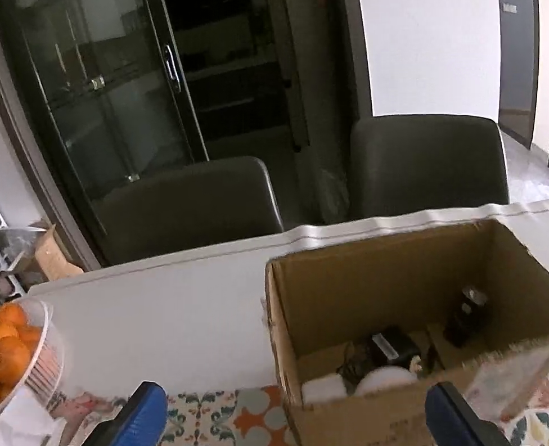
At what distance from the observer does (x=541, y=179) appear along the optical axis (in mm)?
1983

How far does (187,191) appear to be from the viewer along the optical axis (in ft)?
2.14

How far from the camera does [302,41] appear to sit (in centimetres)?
136.3

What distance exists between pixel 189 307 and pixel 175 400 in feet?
0.52

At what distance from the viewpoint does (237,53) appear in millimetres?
2868

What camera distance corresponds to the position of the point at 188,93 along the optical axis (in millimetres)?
1359

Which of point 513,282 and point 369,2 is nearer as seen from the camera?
point 513,282

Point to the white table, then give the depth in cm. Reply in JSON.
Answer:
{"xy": [187, 314], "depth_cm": 48.8}

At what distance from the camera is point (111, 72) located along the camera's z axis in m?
1.29

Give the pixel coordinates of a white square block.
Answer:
(324, 391)

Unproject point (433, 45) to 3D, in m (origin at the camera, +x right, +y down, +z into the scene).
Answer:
(0.601, -0.740, 1.144)

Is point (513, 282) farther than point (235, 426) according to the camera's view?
No

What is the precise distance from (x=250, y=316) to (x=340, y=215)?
143.6 cm

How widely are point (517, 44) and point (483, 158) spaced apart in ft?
10.62

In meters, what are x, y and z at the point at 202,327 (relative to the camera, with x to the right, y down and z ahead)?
(-0.102, 0.143, 0.462)

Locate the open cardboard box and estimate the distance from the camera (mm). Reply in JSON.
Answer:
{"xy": [356, 426], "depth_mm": 201}

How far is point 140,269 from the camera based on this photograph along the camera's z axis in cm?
61.1

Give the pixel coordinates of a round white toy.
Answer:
(385,378)

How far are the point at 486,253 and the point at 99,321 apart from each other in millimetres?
573

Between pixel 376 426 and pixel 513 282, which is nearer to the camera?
pixel 376 426

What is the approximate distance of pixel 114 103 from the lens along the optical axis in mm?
1366
